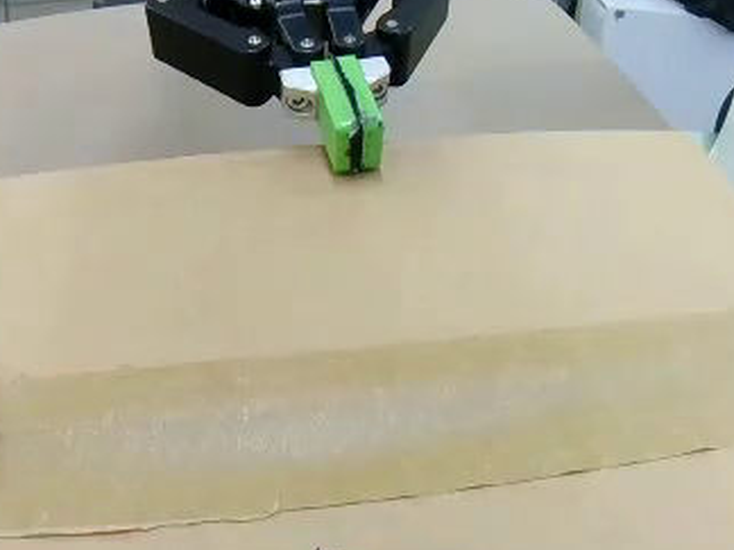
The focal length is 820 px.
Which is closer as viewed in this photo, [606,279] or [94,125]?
[606,279]

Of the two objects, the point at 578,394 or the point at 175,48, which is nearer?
the point at 578,394

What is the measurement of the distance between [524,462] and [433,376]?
0.04 metres

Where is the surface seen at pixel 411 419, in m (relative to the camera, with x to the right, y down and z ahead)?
(0.011, 0.034, 0.190)

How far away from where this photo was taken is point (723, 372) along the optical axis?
0.672 feet

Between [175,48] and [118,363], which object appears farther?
[175,48]

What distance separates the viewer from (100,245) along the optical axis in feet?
0.80

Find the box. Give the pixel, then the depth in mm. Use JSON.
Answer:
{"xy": [551, 252], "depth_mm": 253}

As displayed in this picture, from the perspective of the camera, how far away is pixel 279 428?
0.18m

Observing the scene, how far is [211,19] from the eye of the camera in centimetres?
29.7

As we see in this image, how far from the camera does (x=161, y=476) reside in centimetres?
16.9

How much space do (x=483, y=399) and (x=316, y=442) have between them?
4.7 centimetres

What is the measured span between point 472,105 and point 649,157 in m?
0.26

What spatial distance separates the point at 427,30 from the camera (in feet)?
1.02

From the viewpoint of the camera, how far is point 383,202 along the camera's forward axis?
26.9 centimetres

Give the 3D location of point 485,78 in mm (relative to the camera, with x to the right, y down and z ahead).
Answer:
(88, -143, 582)

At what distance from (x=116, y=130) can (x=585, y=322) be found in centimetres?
37.8

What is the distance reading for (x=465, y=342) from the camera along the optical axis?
0.22 meters
